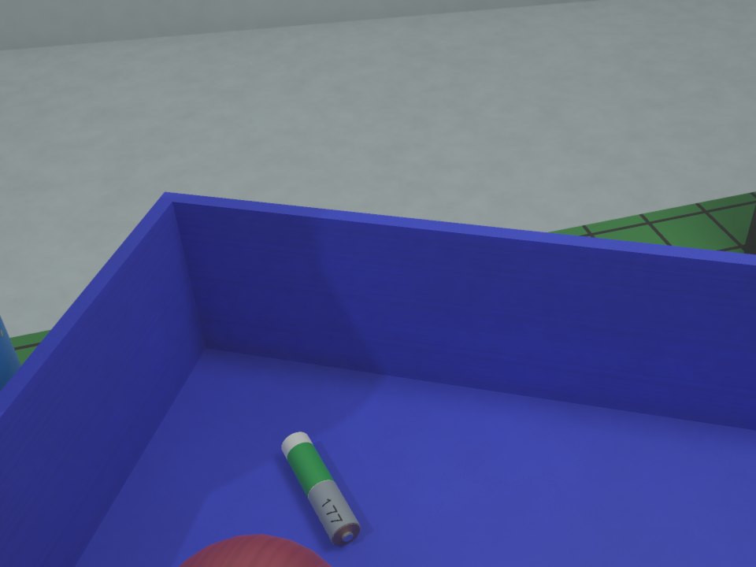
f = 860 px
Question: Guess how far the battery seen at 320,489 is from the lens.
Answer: 28.3 cm

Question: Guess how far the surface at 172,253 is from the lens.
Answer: 31.6 cm

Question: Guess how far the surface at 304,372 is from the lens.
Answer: 34.1 cm

